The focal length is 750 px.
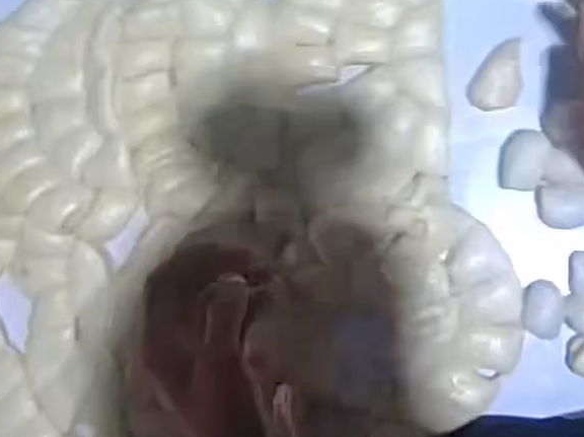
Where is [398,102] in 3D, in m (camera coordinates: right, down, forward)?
(0.077, -0.083, 0.533)

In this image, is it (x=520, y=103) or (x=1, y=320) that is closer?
(x=520, y=103)

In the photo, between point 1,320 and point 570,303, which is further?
point 1,320

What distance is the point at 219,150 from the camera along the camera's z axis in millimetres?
548

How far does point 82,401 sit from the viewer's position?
57.3cm

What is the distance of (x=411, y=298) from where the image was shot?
537 millimetres

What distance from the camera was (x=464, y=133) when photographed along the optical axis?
535mm

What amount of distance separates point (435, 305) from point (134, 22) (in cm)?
30.0

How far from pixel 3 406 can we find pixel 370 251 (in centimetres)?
30.2

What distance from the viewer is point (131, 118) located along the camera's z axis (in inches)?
21.91

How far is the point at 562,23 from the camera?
0.527 meters

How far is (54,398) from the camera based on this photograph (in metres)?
0.575

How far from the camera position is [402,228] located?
1.745 ft

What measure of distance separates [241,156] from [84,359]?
0.636 ft

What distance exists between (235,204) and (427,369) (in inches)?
7.18

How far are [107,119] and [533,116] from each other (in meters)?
0.310

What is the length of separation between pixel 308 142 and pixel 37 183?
0.681 feet

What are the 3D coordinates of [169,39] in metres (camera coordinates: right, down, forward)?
(-0.089, -0.133, 0.558)

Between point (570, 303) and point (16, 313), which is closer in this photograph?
point (570, 303)

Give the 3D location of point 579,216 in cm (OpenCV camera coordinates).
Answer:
(19.2, -0.1, 49.0)

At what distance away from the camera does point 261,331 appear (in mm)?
536
